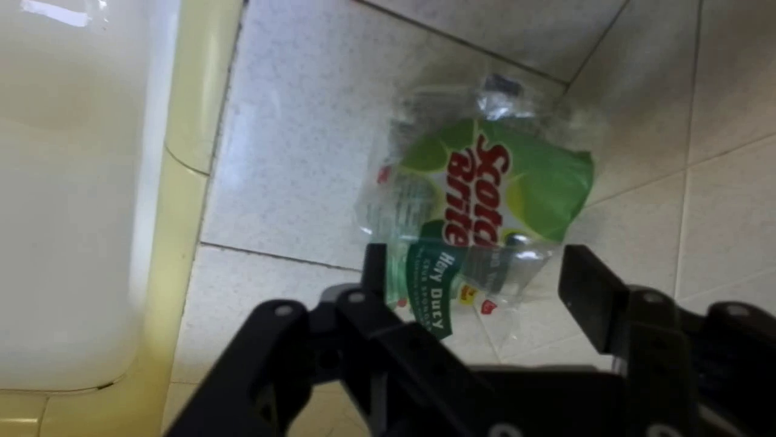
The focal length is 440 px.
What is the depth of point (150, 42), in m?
0.137
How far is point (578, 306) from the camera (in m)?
0.151
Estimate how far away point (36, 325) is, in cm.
21.3
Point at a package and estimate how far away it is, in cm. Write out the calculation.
Pixel: (475, 190)
Endpoints: (412, 312), (524, 83)
Apparent size = √((524 − 412)² + (312 − 83)²) = 255 px
True size ≈ 9.0 cm
Depth = focal length × true size ÷ apparent size = 440 × 9.0 ÷ 255 = 15.5 cm
